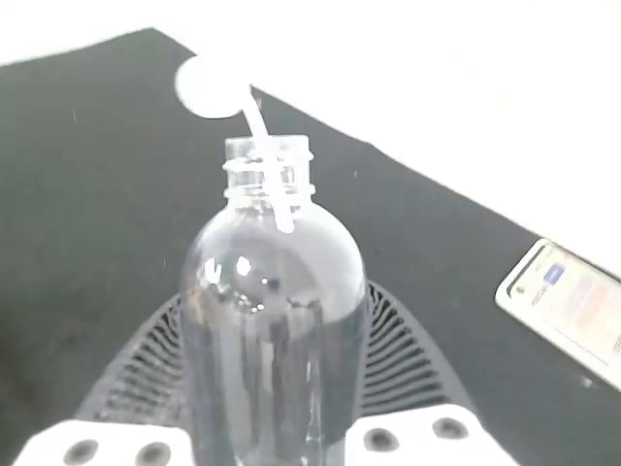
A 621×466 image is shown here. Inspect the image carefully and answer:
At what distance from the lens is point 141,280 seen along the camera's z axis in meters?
0.26

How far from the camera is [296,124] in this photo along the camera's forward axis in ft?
1.34

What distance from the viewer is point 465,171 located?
38.0 cm
